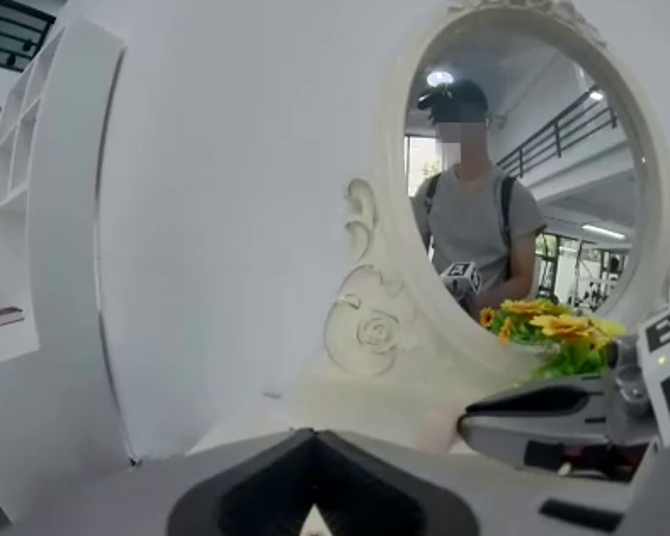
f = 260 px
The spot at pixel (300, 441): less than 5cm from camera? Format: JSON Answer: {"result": false}
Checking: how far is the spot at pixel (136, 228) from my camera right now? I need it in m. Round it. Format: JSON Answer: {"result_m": 0.63}
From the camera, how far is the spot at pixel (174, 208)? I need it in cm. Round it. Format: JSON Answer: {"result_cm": 58}
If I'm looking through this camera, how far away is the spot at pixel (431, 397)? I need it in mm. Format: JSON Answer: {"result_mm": 363}
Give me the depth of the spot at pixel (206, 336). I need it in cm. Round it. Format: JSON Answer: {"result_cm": 57}
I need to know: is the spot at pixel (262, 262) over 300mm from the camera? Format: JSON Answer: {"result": true}
